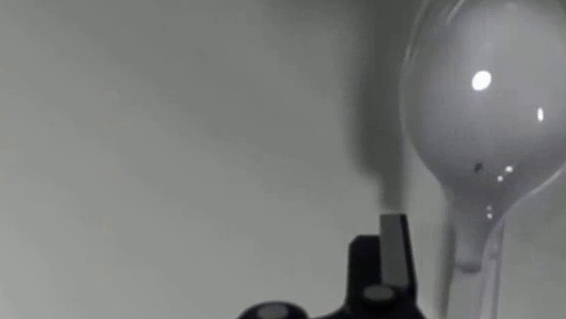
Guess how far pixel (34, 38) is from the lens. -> Its depth is about 0.182 m.
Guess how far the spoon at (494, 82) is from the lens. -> Its depth is about 0.153 m.
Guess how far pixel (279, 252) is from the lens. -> Its depth is about 0.186 m.
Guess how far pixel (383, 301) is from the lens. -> Its depth is about 0.118 m.
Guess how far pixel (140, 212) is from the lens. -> Its depth is about 0.193 m.
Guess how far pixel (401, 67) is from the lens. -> Its depth is about 0.159 m.
